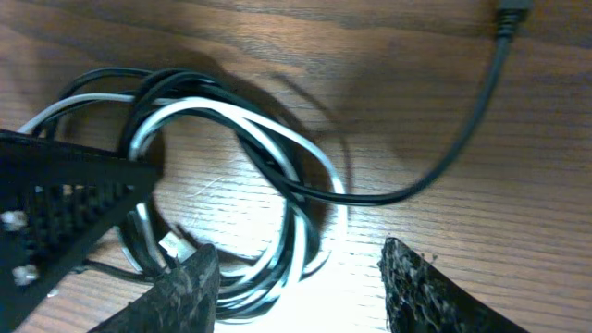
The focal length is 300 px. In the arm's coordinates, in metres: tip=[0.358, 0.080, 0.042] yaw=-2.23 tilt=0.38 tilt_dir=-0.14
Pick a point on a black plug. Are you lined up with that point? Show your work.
Black plug: at (509, 17)
Spot straight below the gripper: (309, 236)
Offset right in the image ≈ 0.074 m
Offset up in the image ≈ 0.089 m
Image right, in the arm's axes = (cos(yaw), sin(yaw)) = (cos(-2.23), sin(-2.23)) = (-0.612, -0.790)
Image up, in the arm's axes = (-sin(yaw), cos(yaw)) = (0.790, -0.612)
Move = offset right · image right + offset up · image up = 0.074 · (-0.612, -0.790) + 0.089 · (0.790, -0.612) = (0.025, -0.113) m
New position = tip + move = (0.358, 0.080) + (0.025, -0.113) = (0.383, -0.033) m
Distance to move = √(0.025² + (-0.113)²) = 0.116 m
Lined up (within 0.02 m)? 0.116 ≥ 0.02, so no
